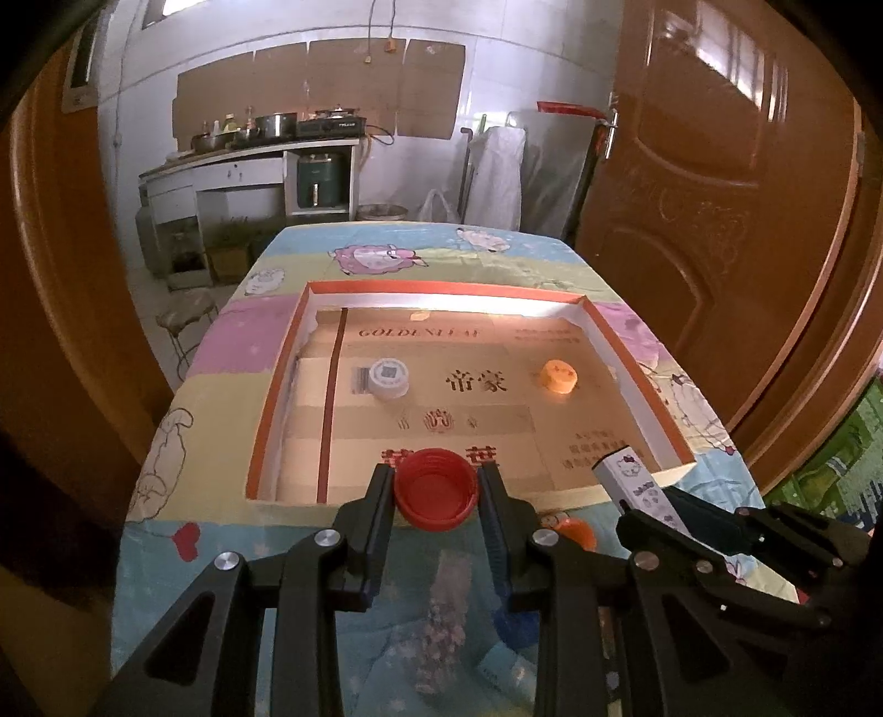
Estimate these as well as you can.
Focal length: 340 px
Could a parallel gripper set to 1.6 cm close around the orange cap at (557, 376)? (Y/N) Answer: N
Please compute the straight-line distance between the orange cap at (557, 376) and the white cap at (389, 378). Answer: Roughly 13.5 cm
